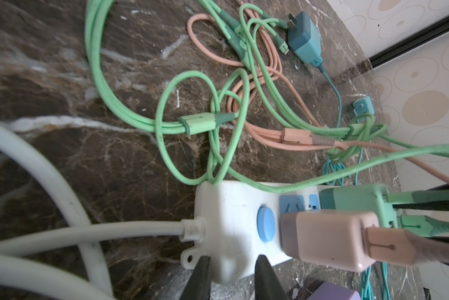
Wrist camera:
Adding atmospheric haze in post, where far objects fade toward gray, which of the plug at (304, 37) or the white power strip at (228, 202) would fade more toward gray?
Answer: the plug
A point further along the ray from the plug at (304, 37) past the white power strip at (228, 202) lies on which side of the white power strip at (228, 202), left or right?
Answer: left
Which side of the image, left or right, is farther from the plug at (304, 37)?
Answer: left
